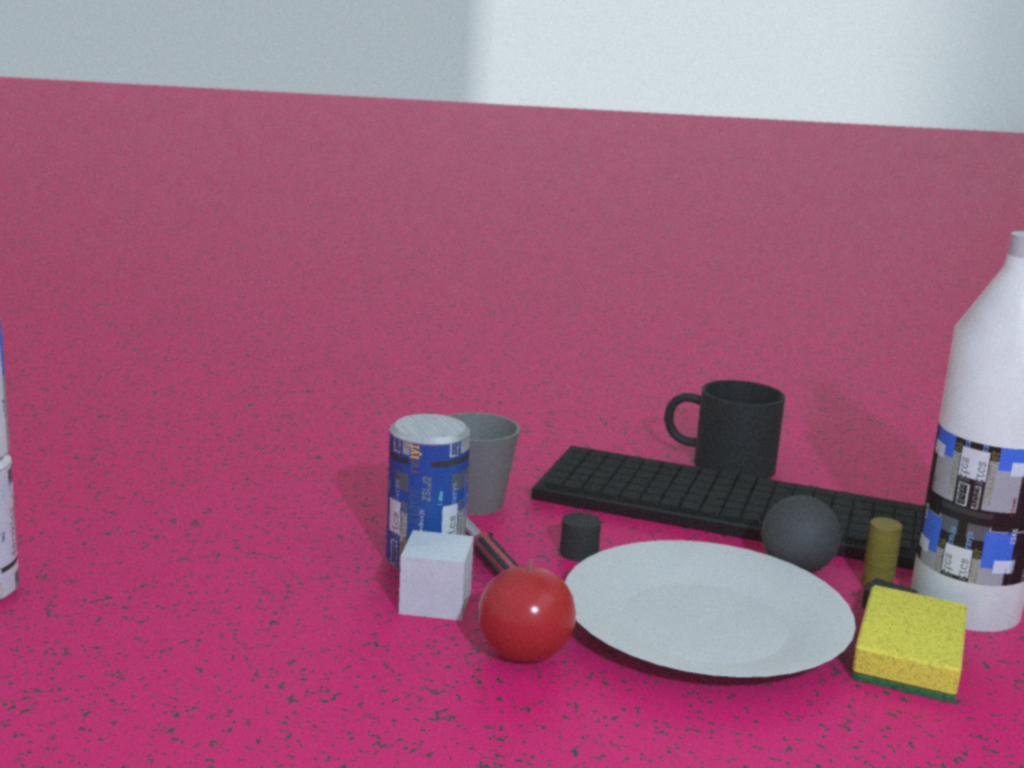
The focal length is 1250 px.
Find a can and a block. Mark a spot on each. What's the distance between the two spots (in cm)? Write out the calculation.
Can: at (426, 479), depth: about 100.1 cm
Block: at (436, 575), depth: about 95.4 cm
Offset in the image plane: about 7.1 cm
Depth offset = 100.1 - 95.4 = 4.7 cm
Total distance = sqrt(offset in the image plane^2 + depth offset^2) = sqrt(7.1^2 + 4.7^2) = 8.5 cm
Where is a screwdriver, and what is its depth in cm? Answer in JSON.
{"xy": [490, 549], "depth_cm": 104.9}
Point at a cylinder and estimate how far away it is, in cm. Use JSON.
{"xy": [579, 536], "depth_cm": 106.8}
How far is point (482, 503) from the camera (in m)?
1.15
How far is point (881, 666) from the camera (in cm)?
89.8
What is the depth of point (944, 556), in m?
0.99
